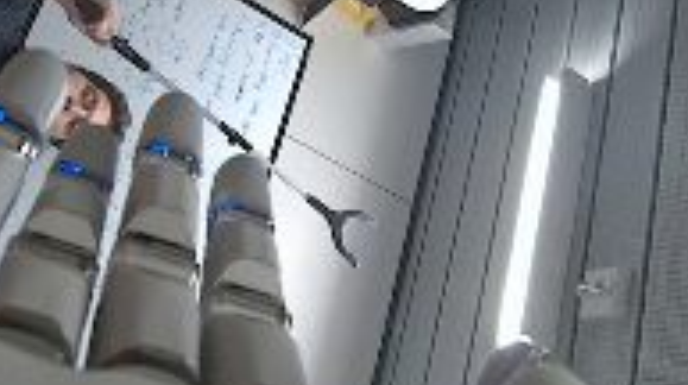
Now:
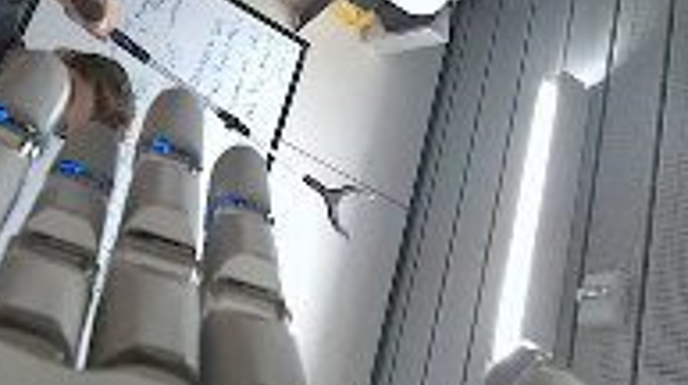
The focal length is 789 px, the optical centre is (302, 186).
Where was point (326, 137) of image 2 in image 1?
[329, 131]
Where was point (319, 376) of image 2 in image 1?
[319, 378]
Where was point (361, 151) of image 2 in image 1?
[365, 145]
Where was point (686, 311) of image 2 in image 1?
[686, 307]
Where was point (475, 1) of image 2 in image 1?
out of view
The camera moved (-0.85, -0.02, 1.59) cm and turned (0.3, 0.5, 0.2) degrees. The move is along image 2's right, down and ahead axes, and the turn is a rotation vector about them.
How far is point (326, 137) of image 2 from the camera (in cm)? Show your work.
Match in image 1: (329, 131)
Lens distortion: small
Corrected for the turn = (329, 131) rotated by (-0.3, -0.5, -0.2) degrees = (322, 135)
Shift in x = 322 - 326 = -4 px, too small to triangulate
Depth by eye ≈ 268.2 cm
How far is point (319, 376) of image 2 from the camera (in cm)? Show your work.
Match in image 1: (319, 378)
Lens distortion: small, but non-square pixels can throw off triangulation
Depth by eye ≈ 250.7 cm
